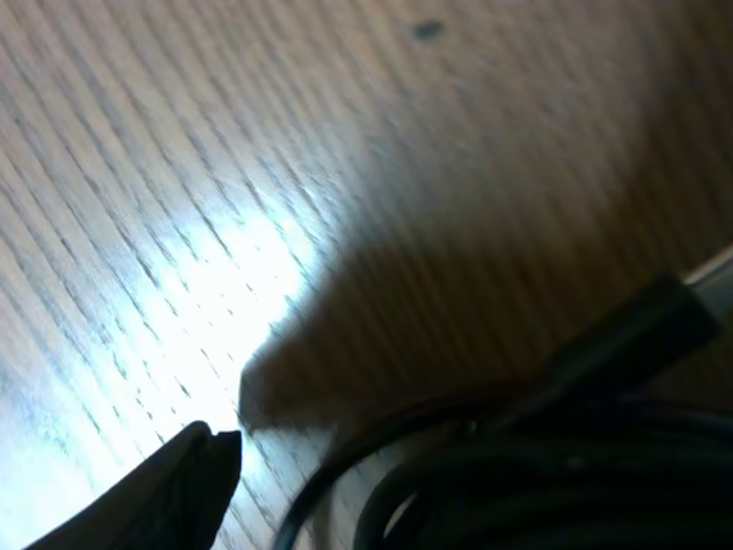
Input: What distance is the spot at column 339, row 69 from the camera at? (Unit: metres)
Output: approx. 0.084 metres
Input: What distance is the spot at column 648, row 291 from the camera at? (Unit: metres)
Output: approx. 0.078 metres
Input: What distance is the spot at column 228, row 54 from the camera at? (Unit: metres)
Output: approx. 0.086 metres
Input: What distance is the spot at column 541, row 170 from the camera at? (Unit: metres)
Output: approx. 0.083 metres
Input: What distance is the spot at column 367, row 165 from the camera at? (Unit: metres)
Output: approx. 0.087 metres
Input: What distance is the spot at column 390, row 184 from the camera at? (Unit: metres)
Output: approx. 0.087 metres
